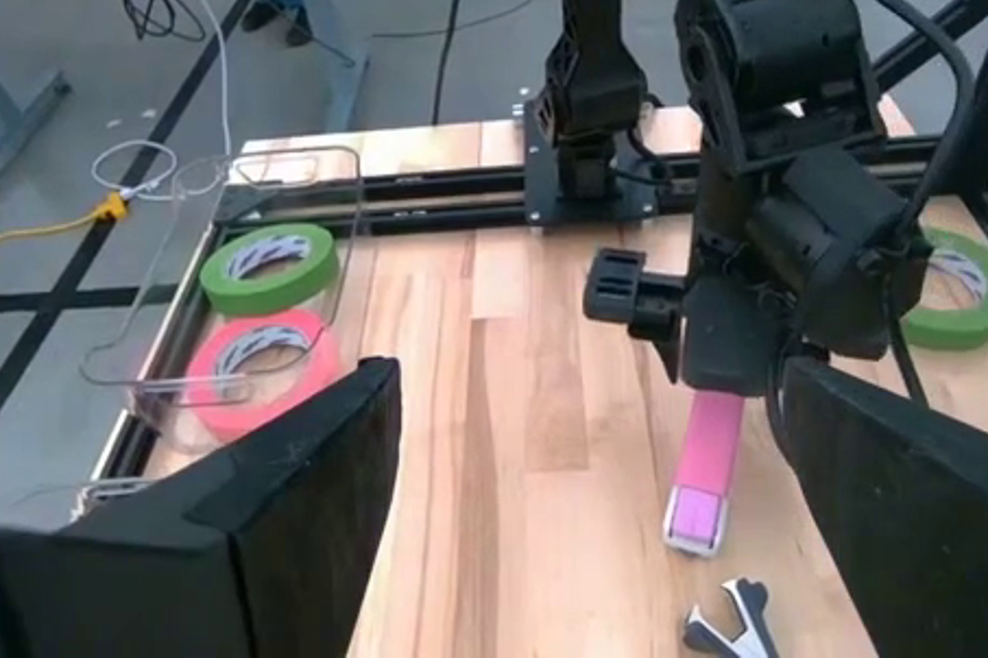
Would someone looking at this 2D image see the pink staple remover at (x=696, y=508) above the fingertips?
no
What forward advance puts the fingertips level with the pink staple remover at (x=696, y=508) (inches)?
10.5
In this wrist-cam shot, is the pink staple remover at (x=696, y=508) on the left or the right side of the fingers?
right
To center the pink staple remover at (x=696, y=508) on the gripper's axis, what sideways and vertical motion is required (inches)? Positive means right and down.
[3.5, 9.2]
